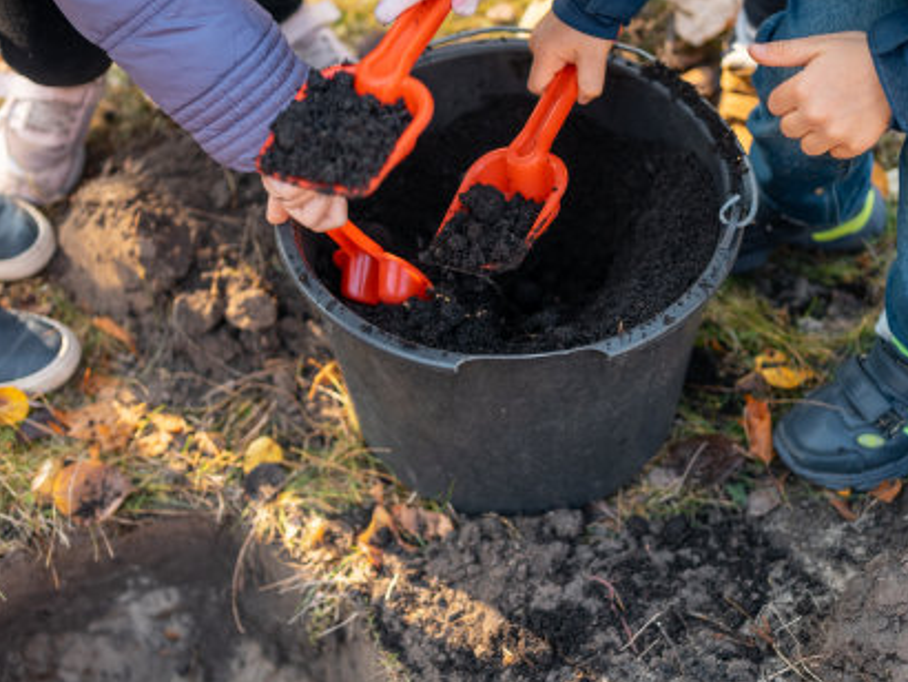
Looking at the picture, what's the actual width of the black plastic bucket? Tell me briefly.
296 mm wide.
